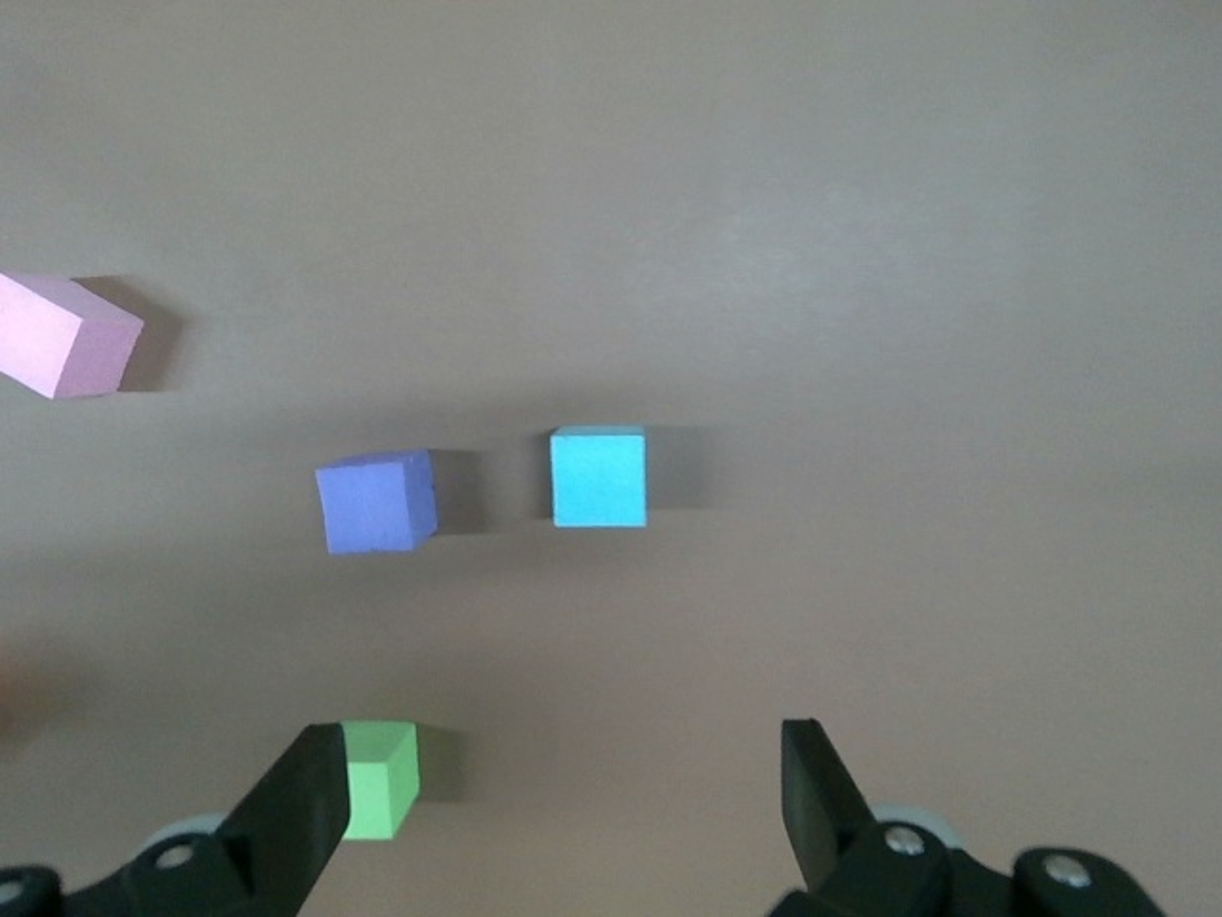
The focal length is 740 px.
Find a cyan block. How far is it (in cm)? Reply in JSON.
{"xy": [598, 476], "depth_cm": 47.1}
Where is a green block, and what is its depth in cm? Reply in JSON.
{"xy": [380, 776], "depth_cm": 51.2}
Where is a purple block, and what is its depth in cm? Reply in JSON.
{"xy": [377, 501], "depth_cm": 47.9}
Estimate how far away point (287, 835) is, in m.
0.121
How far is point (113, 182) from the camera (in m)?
0.520
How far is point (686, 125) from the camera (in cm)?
49.0
